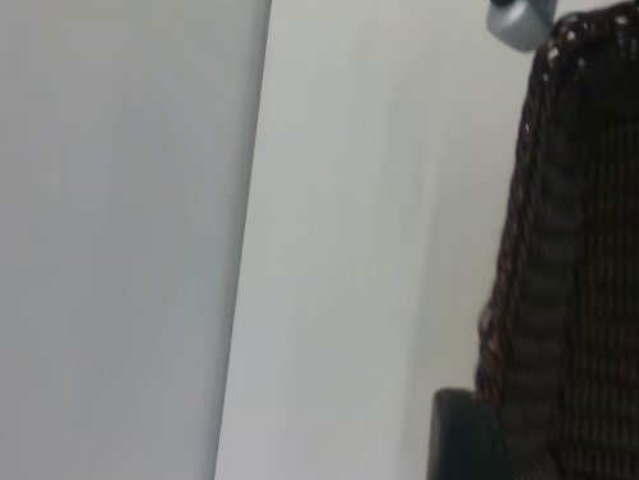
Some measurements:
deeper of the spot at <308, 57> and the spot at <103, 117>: the spot at <308, 57>
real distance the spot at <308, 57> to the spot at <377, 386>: 30.7 cm
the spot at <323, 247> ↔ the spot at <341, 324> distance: 7.0 cm
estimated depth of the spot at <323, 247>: 67.7 cm
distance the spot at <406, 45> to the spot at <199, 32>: 18.3 cm
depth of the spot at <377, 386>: 62.4 cm
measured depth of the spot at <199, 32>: 70.1 cm
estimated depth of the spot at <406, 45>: 66.9 cm
